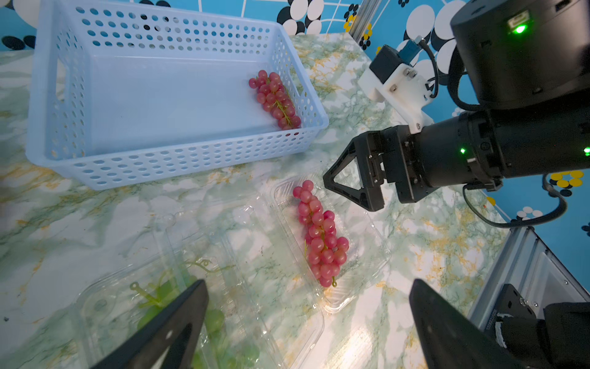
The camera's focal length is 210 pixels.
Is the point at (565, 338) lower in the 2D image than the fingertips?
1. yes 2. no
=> 1.
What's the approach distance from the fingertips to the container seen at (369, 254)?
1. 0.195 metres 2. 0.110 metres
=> 1.
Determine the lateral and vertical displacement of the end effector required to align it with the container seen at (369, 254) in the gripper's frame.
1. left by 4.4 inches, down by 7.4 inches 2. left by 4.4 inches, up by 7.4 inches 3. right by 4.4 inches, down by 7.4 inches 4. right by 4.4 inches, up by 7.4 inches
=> 3.
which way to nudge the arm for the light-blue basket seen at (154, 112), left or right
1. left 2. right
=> 1.
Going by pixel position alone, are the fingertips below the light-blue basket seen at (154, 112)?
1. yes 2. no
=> 1.
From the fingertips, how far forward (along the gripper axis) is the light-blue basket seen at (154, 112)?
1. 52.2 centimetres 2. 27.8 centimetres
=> 2.
